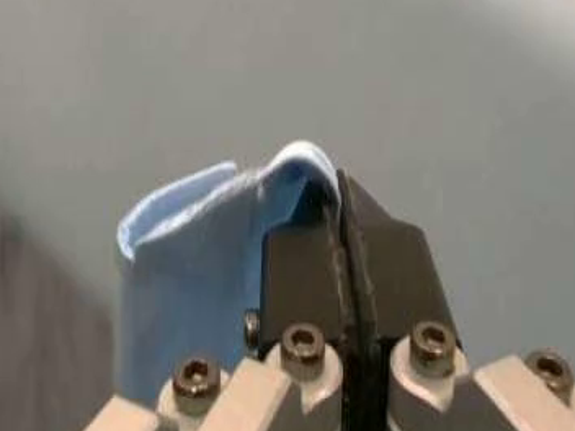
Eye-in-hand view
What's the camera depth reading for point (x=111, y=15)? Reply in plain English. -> Around 45.7 cm.
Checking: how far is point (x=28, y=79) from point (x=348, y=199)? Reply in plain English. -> approx 47.0 cm
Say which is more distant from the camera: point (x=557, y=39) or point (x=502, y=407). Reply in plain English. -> Looks like point (x=557, y=39).
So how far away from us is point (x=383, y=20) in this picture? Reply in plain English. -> Around 37.2 cm.
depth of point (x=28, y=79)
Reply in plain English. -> 51.0 cm or so.
